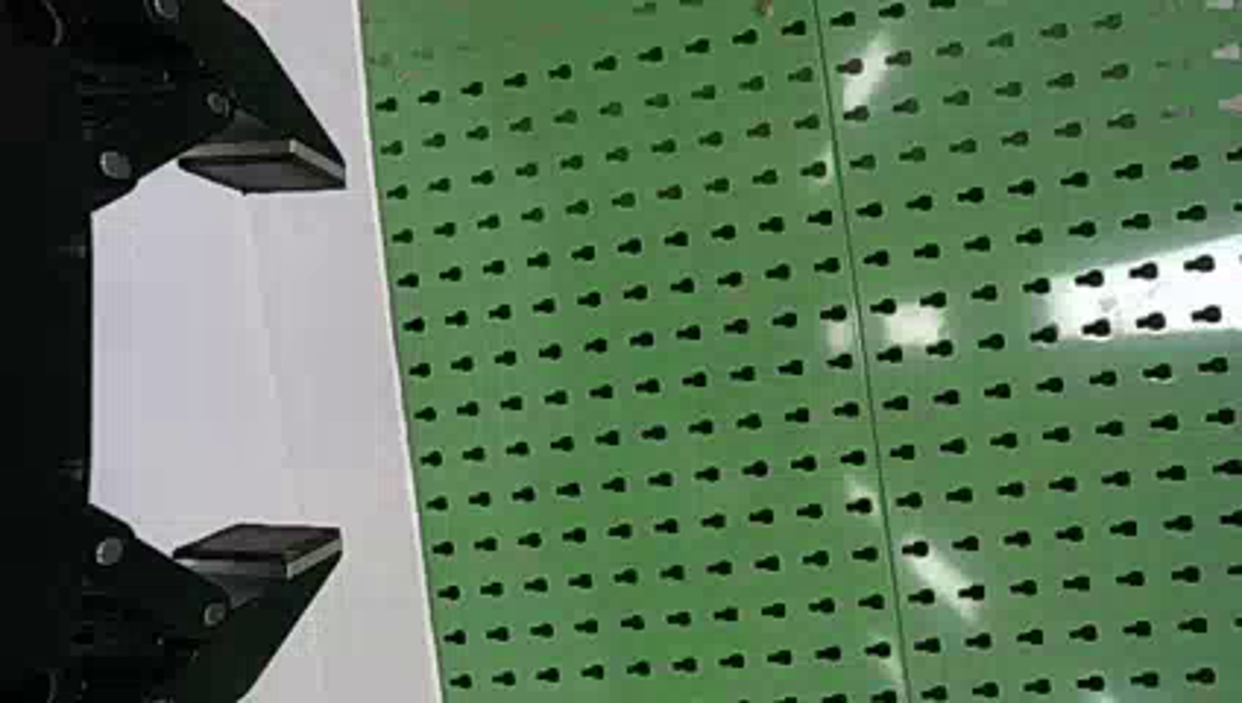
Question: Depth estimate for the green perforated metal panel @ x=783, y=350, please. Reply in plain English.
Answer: Its depth is about 65.1cm.

